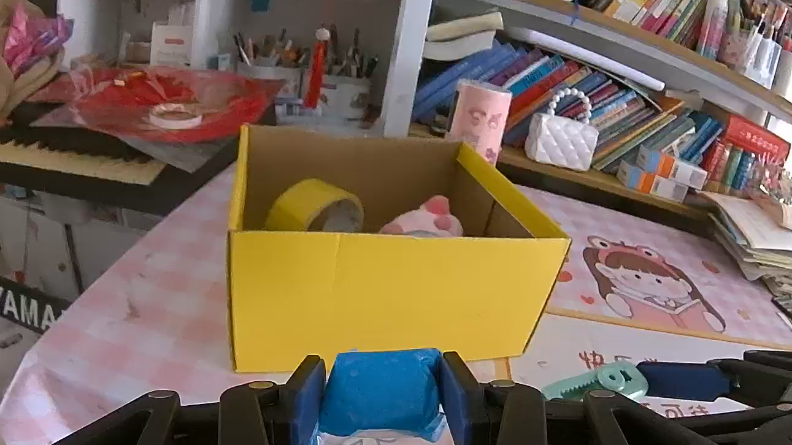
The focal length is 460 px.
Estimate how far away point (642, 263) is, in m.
0.589
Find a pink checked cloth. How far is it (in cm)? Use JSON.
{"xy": [139, 315], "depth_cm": 33.6}
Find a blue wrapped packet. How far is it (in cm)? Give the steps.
Location: (378, 392)
Opposite edges: (370, 352), (376, 432)
Apparent span = √((376 − 370)² + (432 − 352)²) = 80 px
Physical span ≈ 2.4 cm
Depth = focal length × physical span / apparent span = 460 × 2.4 / 80 = 13.8 cm
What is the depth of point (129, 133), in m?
0.524
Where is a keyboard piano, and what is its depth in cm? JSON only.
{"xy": [16, 147], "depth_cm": 55.2}
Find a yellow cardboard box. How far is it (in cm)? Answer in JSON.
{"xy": [384, 297], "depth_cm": 30.2}
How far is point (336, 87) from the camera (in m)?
0.870
